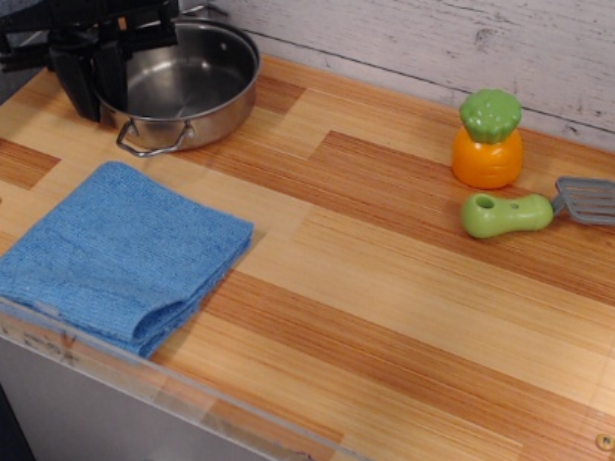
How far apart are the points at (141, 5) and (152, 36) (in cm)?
2.0
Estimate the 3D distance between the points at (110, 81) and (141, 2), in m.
0.049
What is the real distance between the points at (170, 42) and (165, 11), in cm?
1.9
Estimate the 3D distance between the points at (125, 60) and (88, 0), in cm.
4.0
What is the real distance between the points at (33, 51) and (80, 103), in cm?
3.9
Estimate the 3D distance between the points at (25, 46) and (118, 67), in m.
0.053
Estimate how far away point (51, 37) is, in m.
0.503
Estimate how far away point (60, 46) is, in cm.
50.2
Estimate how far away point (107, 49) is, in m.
0.504
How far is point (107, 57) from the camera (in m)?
0.507
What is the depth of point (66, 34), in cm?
51.3
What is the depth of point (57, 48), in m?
0.502
